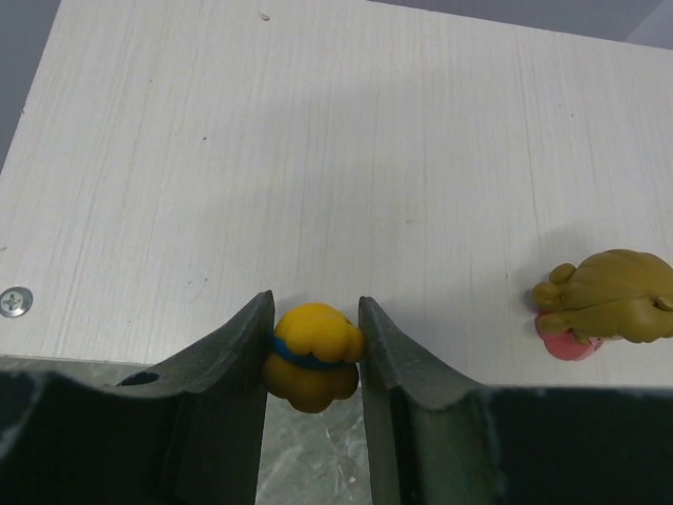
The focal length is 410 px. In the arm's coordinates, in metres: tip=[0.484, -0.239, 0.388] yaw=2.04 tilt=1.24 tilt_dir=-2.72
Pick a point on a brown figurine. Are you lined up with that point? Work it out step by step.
Brown figurine: at (617, 295)
Going straight down, the gripper lands at: (318, 304)
Offset right in the picture ≈ 0.099 m
Offset up in the picture ≈ 0.001 m
Picture right, in the arm's axes = (cos(yaw), sin(yaw)) = (cos(2.04), sin(2.04)) = (-0.452, 0.892)
Picture up, in the arm's axes = (-sin(yaw), cos(yaw)) = (-0.892, -0.452)
Move = offset right × picture right + offset up × picture up = 0.099 × (-0.452, 0.892) + 0.001 × (-0.892, -0.452) = (-0.046, 0.088) m
New position = tip + move = (0.484, -0.239) + (-0.046, 0.088) = (0.438, -0.151) m
Length of the move = √((-0.046)² + 0.088²) = 0.099 m
Lined up (within 0.02 m)? 0.099 ≥ 0.02, so no
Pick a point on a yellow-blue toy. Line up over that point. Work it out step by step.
Yellow-blue toy: at (309, 370)
Going straight down, the gripper lands at: (318, 304)
Offset right in the picture ≈ -0.004 m
Offset up in the picture ≈ -0.026 m
Picture right, in the arm's axes = (cos(yaw), sin(yaw)) = (cos(2.04), sin(2.04)) = (-0.452, 0.892)
Picture up, in the arm's axes = (-sin(yaw), cos(yaw)) = (-0.892, -0.452)
Move = offset right × picture right + offset up × picture up = -0.004 × (-0.452, 0.892) + (-0.026) × (-0.892, -0.452) = (0.025, 0.008) m
New position = tip + move = (0.484, -0.239) + (0.025, 0.008) = (0.509, -0.231) m
Length of the move = √(0.025² + 0.008²) = 0.026 m
Already lined up (within 0.02 m)? 0.026 ≥ 0.02, so no
